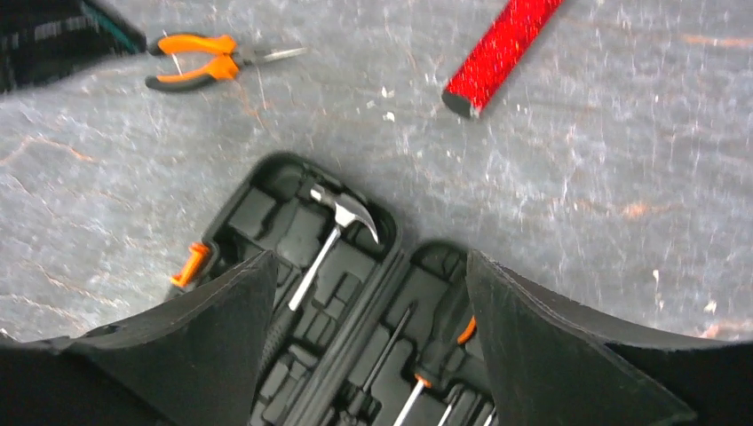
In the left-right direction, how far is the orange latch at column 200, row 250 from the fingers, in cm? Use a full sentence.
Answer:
The lateral shift required before the jaws line up with the orange latch at column 200, row 250 is 14.2 cm left.
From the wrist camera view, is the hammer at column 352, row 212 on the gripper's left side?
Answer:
Yes.
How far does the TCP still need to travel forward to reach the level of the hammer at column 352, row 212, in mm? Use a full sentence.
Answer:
Along the gripper's pointing direction, the hammer at column 352, row 212 lies ahead of the fingertips by 125 mm.
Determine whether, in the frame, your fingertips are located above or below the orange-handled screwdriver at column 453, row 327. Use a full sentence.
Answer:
The fingertips appear above the orange-handled screwdriver at column 453, row 327 in the frame.
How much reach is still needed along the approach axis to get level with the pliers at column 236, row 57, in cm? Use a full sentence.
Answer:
The remaining forward travel before the fingers are even with the pliers at column 236, row 57 is 26.9 cm.
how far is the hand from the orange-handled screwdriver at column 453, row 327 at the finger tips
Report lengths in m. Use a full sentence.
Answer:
The straight-line distance between the gripper tips and the orange-handled screwdriver at column 453, row 327 is 0.172 m.
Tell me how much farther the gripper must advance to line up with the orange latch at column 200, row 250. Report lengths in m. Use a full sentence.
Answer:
In the pointing direction, the distance still to close between the jaws and the orange latch at column 200, row 250 is 0.094 m.
